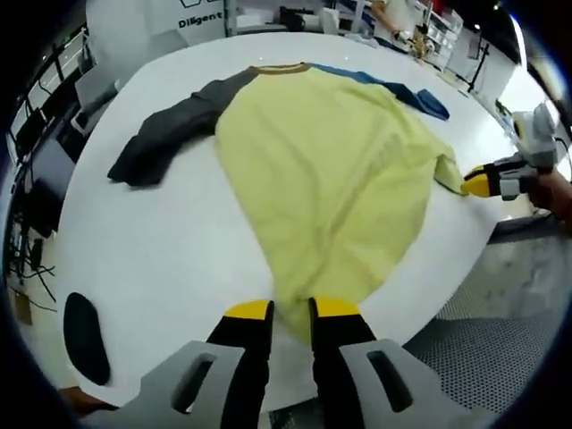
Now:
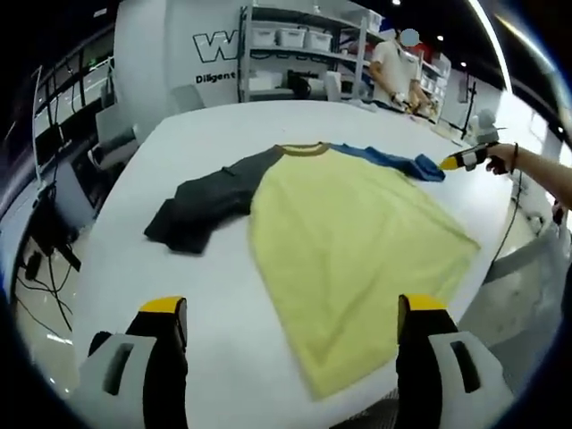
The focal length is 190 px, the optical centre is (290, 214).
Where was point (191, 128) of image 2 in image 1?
[167, 67]
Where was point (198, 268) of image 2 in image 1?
[158, 199]
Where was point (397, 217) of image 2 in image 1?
[395, 142]
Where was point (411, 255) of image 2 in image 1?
[413, 187]
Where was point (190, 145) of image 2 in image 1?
[164, 82]
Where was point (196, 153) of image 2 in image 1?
[168, 87]
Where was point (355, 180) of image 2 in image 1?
[345, 99]
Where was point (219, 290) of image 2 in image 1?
[173, 223]
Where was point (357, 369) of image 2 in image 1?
hidden
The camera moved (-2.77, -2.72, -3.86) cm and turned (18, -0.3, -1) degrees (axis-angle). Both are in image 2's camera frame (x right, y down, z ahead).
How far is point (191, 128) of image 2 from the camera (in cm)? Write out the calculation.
Same point in image 1: (167, 67)
Lens distortion: too large to triangulate
Depth by eye: about 41.4 cm
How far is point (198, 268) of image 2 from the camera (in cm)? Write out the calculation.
Same point in image 1: (158, 199)
Lens distortion: too large to triangulate
Depth by eye: about 18.2 cm
